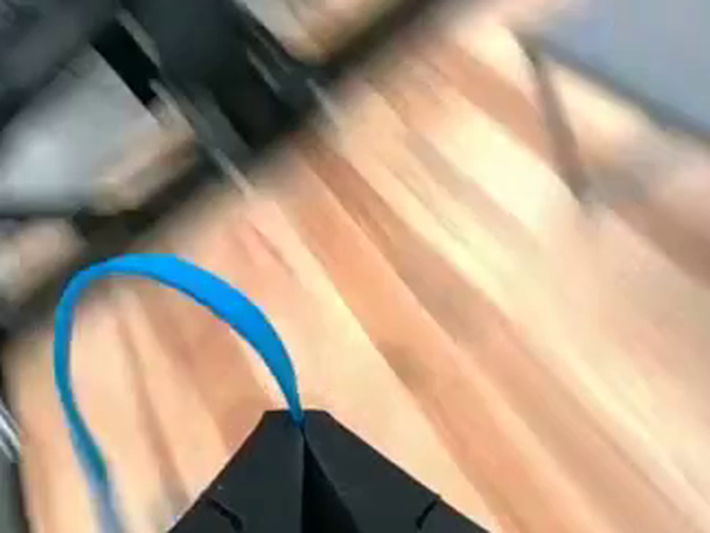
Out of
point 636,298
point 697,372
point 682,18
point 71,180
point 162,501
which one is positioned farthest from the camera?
point 71,180

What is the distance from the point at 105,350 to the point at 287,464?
1.923 feet

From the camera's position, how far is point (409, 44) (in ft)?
2.266

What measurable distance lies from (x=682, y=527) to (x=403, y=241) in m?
0.266

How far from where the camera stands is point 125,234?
68.3cm

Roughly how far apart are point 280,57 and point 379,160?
0.153 m

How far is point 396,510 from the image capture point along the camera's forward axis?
0.072 metres

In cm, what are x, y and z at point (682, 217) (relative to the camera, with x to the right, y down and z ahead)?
(19.7, -2.9, 48.0)

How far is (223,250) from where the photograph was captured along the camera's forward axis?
636 mm

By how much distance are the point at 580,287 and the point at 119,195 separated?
46.9 cm

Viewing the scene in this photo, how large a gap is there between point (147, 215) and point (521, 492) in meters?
0.426

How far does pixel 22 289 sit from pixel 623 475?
584 mm

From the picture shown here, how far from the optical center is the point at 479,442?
17.44 inches

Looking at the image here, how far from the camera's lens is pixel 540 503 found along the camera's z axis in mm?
409

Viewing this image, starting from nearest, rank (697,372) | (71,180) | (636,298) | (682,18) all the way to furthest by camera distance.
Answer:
(682,18) < (697,372) < (636,298) < (71,180)

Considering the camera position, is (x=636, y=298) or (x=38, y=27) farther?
(x=38, y=27)

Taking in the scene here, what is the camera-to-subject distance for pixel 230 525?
0.217 feet

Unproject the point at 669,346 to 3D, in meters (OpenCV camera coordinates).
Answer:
(0.175, 0.046, 0.435)

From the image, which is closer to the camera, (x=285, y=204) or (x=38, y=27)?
(x=285, y=204)

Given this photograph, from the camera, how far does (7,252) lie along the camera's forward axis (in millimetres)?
759

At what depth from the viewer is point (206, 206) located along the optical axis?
0.681 meters

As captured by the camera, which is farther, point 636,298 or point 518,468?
point 636,298

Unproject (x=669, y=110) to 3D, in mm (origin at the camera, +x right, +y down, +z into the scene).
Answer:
(132, -66, 337)
